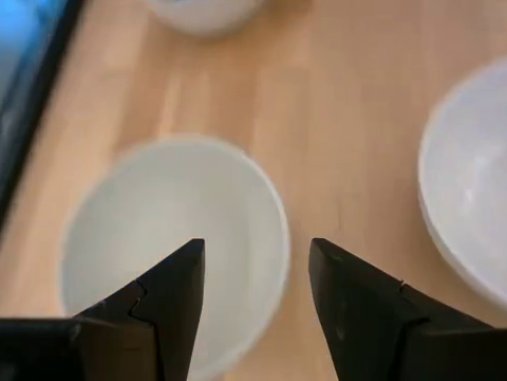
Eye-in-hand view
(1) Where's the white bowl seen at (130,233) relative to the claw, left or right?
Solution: left
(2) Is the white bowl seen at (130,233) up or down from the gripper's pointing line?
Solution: down
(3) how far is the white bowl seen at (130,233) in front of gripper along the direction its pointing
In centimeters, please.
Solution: 13.6 cm
